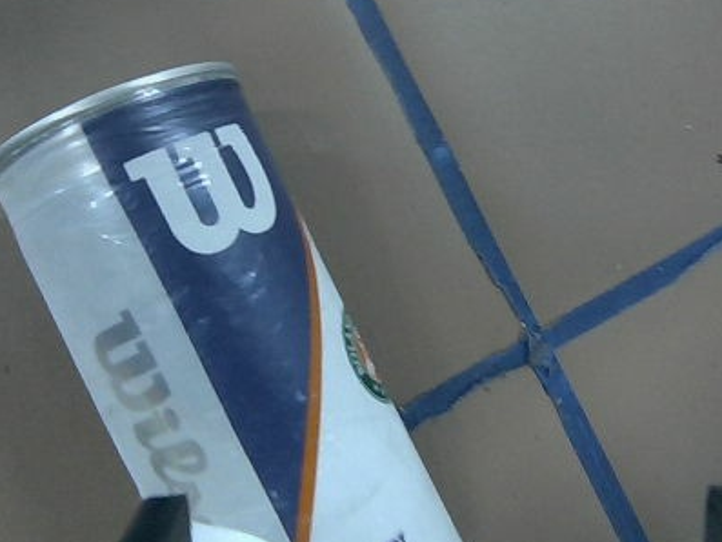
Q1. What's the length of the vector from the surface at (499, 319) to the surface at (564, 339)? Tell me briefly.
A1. My estimate is 3 centimetres.

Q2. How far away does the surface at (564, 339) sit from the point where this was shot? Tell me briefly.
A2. Depth: 31 centimetres.

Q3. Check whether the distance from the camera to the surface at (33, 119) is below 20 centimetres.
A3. nope

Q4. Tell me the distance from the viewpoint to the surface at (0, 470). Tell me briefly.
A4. That's 27 centimetres.

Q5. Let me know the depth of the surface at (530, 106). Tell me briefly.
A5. Roughly 31 centimetres from the viewpoint.

